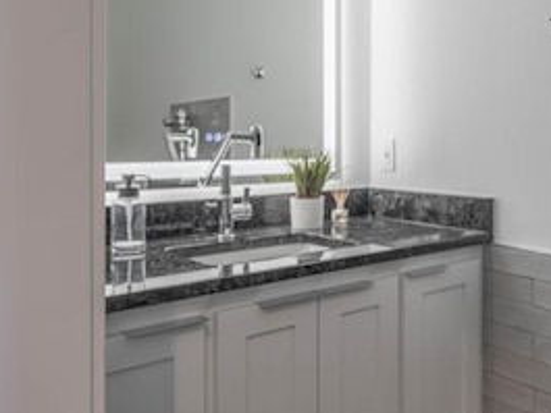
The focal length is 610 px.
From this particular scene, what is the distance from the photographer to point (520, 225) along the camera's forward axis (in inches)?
68.9

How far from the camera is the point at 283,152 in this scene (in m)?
2.24

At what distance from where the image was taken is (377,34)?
89.3 inches

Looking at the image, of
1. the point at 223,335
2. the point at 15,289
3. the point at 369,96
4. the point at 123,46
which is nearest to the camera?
the point at 15,289

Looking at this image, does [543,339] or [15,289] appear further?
[543,339]

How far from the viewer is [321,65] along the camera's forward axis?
2289 mm

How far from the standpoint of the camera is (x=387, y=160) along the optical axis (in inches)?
88.8

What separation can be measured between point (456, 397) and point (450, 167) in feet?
2.38

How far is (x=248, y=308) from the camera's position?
1478mm

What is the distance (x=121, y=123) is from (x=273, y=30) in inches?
24.9

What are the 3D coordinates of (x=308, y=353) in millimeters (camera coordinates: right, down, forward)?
(96, 361, 1579)

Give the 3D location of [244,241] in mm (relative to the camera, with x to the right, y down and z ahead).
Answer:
(-77, 100, 1926)

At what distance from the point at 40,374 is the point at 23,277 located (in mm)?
95

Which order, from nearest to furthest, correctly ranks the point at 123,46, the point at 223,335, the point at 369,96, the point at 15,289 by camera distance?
the point at 15,289, the point at 223,335, the point at 123,46, the point at 369,96

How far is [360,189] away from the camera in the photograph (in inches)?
91.3

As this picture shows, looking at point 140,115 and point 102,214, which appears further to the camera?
point 140,115

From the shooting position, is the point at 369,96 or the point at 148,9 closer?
the point at 148,9

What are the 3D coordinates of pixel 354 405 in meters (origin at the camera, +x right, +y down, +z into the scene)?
(0.22, 0.52, 1.66)

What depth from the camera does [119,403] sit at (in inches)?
52.6

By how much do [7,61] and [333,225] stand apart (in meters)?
1.58

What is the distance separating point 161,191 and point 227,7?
667 mm

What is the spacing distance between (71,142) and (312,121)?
1691mm

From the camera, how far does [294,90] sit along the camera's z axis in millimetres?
2248
